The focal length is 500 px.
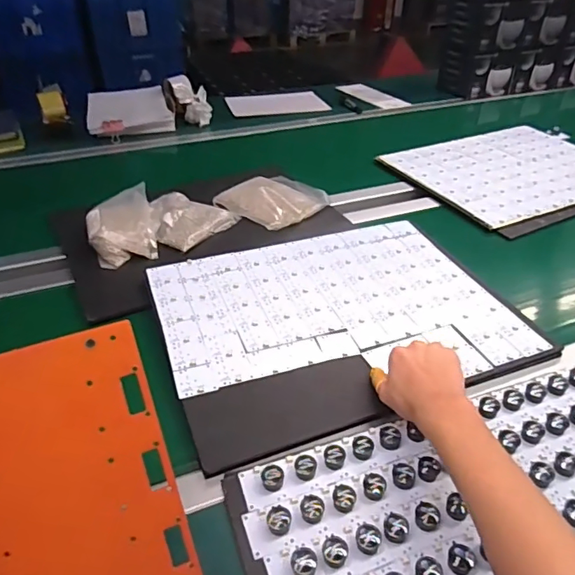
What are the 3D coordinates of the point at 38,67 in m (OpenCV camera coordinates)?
(-1.074, -0.947, 2.151)

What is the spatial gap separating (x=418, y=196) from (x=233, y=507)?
0.72m

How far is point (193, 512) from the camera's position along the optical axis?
48.6 centimetres

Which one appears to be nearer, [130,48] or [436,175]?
[436,175]

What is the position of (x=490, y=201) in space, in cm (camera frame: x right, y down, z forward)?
(39.3, -16.6, 97.6)

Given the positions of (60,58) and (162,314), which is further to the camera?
(60,58)

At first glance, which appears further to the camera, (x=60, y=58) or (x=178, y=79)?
(x=60, y=58)

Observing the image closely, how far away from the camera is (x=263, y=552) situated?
45.4 centimetres

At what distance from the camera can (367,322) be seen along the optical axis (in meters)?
0.69

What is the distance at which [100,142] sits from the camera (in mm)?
1242

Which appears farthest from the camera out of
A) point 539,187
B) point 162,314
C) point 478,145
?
point 478,145

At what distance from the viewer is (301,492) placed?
0.50 metres

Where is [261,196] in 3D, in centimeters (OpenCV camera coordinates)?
(-4.9, -17.0, 94.1)

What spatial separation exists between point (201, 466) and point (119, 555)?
160 mm

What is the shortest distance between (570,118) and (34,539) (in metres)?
1.89

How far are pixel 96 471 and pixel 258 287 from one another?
416 mm

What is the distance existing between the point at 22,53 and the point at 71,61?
193 millimetres

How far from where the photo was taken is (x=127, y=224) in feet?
2.72

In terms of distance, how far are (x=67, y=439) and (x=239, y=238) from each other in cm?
53.5

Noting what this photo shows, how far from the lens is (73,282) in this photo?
775 mm

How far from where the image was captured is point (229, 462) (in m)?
0.53

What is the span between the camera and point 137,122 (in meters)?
1.27

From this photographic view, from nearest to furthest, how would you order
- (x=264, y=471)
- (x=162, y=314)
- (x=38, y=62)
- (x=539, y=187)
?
(x=264, y=471) → (x=162, y=314) → (x=539, y=187) → (x=38, y=62)
